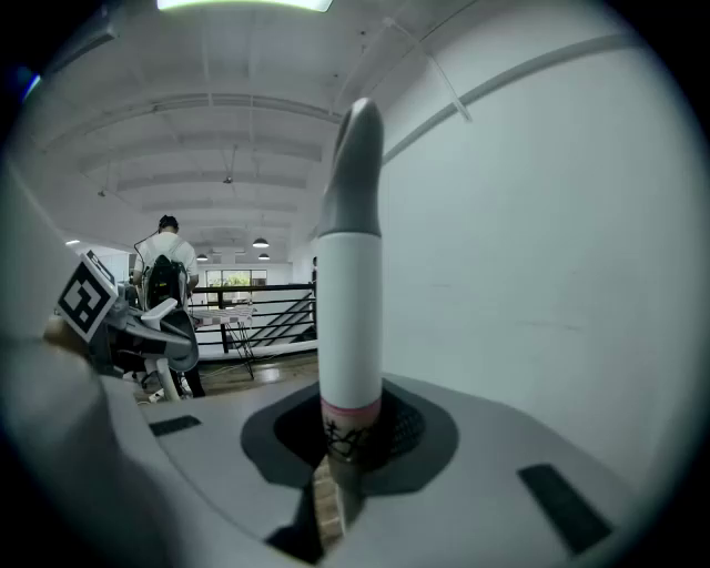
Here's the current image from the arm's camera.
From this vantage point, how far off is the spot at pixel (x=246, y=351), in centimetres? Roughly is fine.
196 centimetres
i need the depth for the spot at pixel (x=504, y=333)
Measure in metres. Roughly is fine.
0.60 metres
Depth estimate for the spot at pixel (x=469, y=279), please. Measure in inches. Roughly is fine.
30 inches
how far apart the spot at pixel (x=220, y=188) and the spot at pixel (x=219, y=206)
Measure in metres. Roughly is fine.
0.92 metres
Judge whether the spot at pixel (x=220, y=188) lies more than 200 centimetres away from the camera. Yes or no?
yes
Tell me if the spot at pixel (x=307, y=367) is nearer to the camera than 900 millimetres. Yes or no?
no
